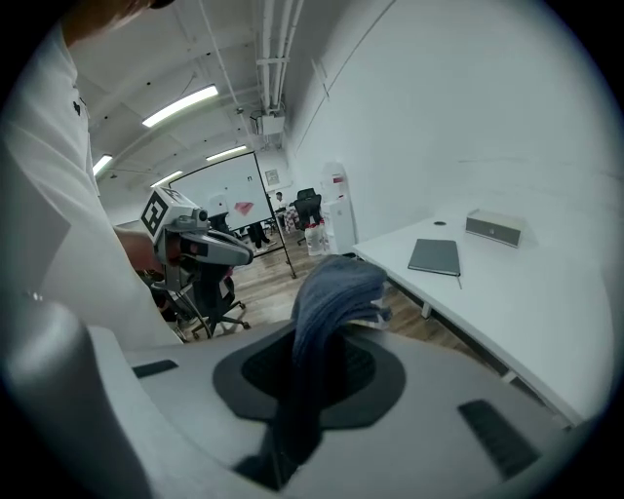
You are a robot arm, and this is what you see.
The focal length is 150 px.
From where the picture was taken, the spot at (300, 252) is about 2552 mm away.
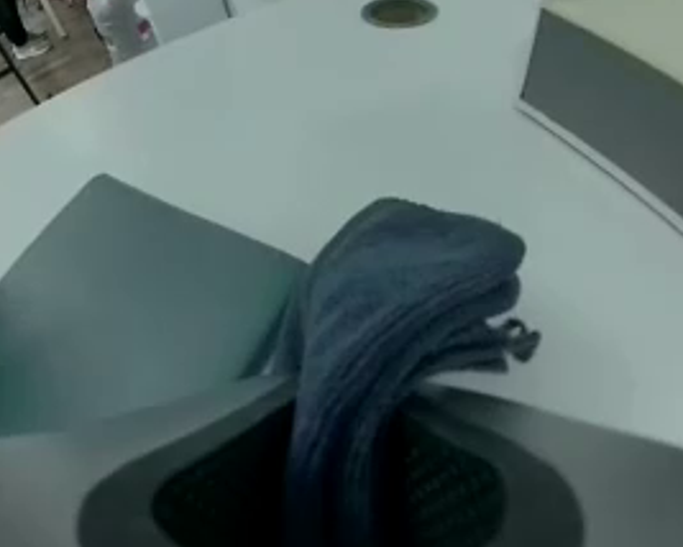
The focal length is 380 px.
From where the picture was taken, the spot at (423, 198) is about 185 mm away.
